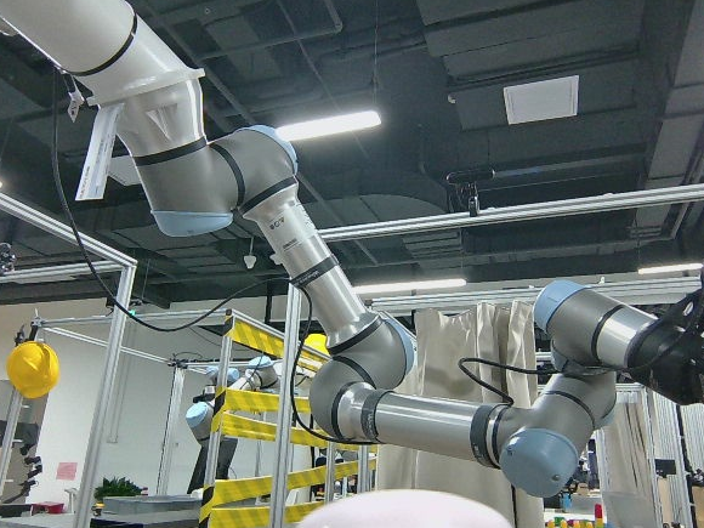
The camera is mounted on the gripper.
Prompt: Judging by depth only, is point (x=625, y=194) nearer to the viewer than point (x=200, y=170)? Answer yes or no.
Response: no

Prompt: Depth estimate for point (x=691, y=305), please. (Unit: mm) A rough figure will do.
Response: 632 millimeters

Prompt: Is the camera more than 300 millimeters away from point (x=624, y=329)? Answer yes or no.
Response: yes

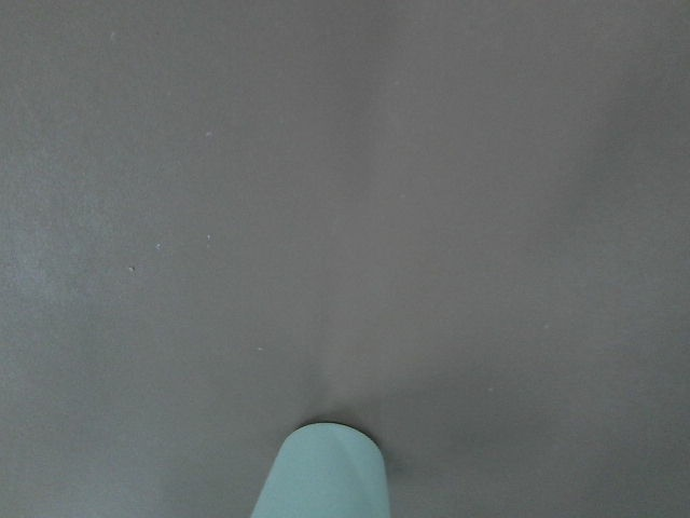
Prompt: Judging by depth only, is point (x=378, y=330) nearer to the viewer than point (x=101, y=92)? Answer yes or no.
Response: no

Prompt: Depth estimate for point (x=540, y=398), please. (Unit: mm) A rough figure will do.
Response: 250 millimeters

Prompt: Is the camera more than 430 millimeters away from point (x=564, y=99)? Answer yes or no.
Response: no

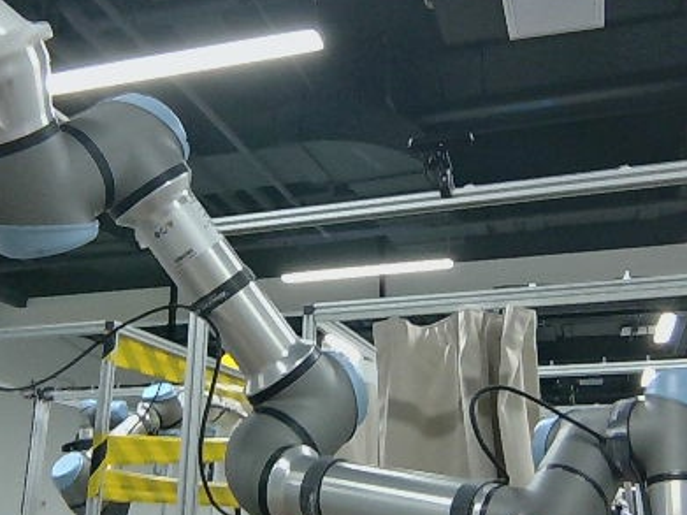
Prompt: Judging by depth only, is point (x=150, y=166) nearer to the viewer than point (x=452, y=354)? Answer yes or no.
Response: yes

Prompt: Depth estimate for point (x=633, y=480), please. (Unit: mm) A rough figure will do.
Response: 763 millimeters

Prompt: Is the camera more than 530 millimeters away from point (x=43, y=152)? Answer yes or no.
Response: yes

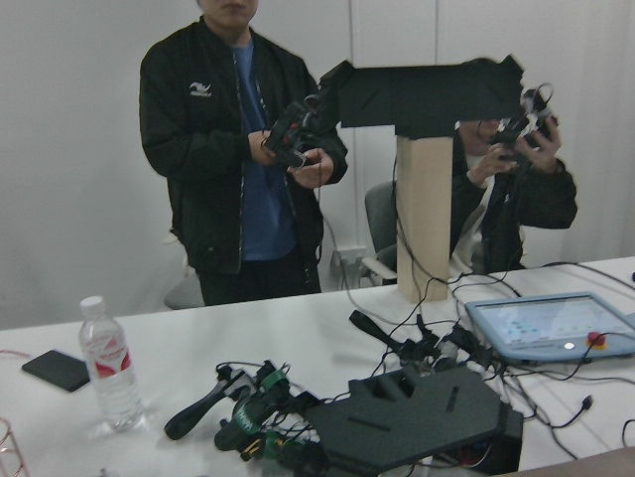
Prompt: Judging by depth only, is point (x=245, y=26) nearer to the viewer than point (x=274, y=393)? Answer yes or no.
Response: no

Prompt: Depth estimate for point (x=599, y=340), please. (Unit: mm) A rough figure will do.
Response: 852 millimeters

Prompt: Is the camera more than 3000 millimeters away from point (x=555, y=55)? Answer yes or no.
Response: no

